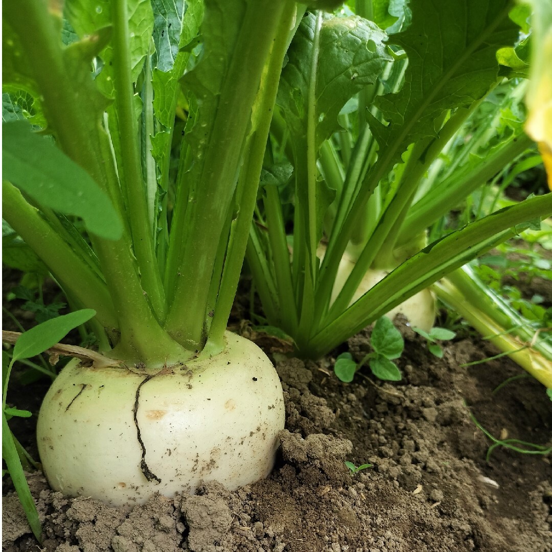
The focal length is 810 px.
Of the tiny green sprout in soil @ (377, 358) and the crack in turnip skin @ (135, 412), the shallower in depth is the crack in turnip skin.
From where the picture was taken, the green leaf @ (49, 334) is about 12.7 inches away.
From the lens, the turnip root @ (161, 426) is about 14.4 inches away.
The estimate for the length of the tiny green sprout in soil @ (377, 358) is 1.7 inches.
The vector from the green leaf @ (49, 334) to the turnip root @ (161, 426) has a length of 2.9 inches.
